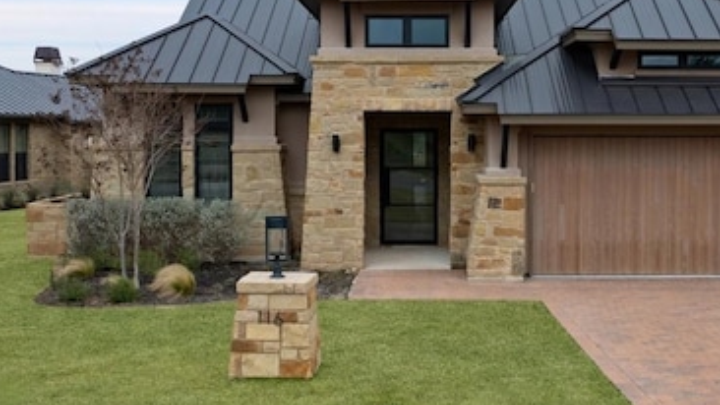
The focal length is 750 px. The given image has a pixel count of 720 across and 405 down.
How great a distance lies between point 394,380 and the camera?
24.2 ft

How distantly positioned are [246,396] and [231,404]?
0.22 metres

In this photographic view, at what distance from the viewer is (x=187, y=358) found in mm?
8275

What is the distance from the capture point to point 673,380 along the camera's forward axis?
23.9 feet

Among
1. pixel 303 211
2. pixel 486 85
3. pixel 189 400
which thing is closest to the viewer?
pixel 189 400

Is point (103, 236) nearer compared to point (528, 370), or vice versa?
point (528, 370)

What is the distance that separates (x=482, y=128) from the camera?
509 inches

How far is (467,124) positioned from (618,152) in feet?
8.65

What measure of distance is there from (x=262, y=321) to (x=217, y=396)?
0.82 metres

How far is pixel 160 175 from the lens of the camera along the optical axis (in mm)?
14647

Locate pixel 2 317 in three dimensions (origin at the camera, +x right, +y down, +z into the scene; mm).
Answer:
(-4615, 1474, 10349)

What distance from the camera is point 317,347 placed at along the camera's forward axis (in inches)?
306

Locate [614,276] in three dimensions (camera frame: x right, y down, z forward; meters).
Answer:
(4.20, 1.21, 12.20)

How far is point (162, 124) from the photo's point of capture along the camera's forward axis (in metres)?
12.6

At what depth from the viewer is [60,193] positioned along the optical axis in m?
27.2

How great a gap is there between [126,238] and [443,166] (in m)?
6.06

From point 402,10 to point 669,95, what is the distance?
4739 millimetres

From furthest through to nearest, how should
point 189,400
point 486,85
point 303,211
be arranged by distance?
1. point 303,211
2. point 486,85
3. point 189,400

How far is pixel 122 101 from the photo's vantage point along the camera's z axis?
1198cm

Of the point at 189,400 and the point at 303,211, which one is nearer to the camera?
the point at 189,400

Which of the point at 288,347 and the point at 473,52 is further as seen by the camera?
the point at 473,52

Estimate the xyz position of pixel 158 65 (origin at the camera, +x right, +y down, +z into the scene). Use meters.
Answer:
(-3.69, -2.53, 14.08)

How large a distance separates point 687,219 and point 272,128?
755 cm
